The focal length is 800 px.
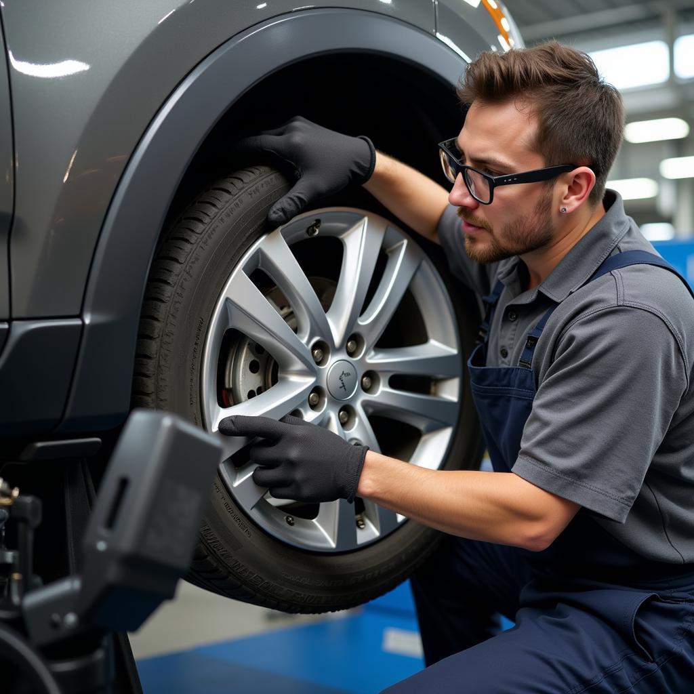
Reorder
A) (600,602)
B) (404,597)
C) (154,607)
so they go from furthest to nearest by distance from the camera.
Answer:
(404,597) > (600,602) > (154,607)

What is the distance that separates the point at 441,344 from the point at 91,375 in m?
0.81

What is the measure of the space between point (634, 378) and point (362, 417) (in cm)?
47

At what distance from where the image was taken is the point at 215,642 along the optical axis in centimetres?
224

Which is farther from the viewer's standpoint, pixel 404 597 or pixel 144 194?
pixel 404 597

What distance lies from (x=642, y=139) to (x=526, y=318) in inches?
455

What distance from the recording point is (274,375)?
1381 mm

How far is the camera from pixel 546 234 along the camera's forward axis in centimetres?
141

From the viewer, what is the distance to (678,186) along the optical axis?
43.1 ft

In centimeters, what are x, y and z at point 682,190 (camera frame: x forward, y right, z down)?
(1312, 547, -255)

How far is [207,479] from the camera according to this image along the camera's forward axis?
0.74 metres

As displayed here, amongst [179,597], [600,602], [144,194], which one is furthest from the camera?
[179,597]

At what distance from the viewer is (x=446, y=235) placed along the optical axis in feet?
5.22

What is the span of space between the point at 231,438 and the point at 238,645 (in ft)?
3.78

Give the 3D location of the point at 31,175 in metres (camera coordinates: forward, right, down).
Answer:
(0.96, -0.37, -0.20)

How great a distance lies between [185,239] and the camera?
46.8 inches

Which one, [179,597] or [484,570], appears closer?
[484,570]

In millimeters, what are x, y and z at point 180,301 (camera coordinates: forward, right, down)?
(1161, -240, -65)

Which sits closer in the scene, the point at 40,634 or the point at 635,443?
the point at 40,634

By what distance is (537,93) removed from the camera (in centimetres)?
137

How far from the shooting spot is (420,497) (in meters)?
1.27

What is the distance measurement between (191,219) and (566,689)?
3.00ft

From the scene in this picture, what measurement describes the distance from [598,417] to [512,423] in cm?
21
